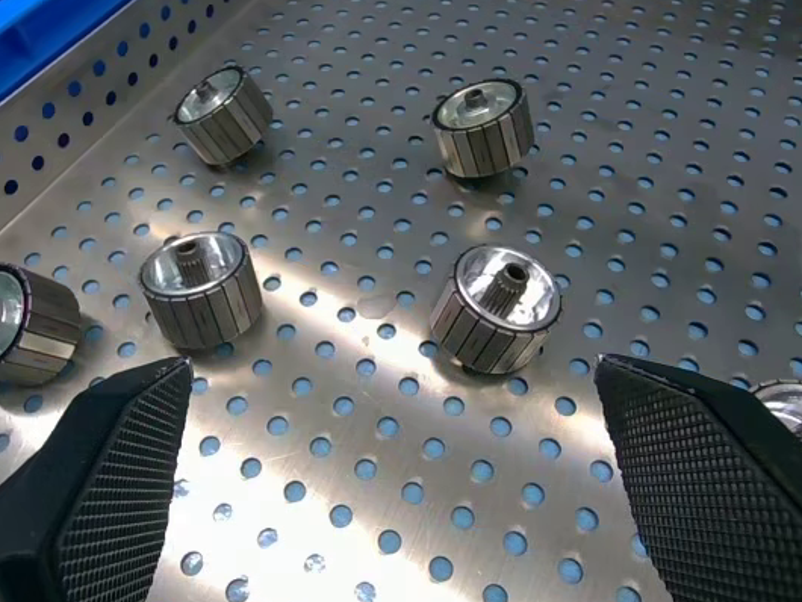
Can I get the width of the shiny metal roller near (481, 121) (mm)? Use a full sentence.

The shiny metal roller near (481, 121) is roughly 37 millimeters across.

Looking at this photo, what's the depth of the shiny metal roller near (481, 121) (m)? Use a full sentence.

The depth of the shiny metal roller near (481, 121) is 0.234 meters.

